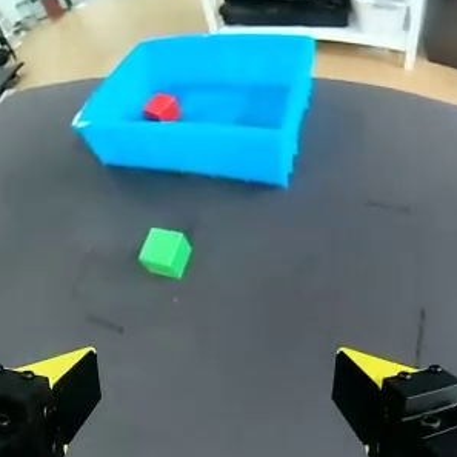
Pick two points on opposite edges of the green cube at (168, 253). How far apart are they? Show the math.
Physical size ~ 4.1 cm
Opposite edges: (143, 245), (190, 260)
Size in pixels = sqrt((190 - 143)**2 + (260 - 245)**2) = 49 px
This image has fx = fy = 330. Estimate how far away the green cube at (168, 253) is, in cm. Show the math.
Depth = focal length * physical size / size in pixels = 330 * 4.1 / 49 = 27.6 cm
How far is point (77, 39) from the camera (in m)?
2.252
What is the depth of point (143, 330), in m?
0.259
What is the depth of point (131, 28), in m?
2.064
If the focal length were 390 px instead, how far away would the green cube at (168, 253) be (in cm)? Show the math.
Depth = focal length * physical size / size in pixels = 390 * 4.1 / 49 = 32.6 cm
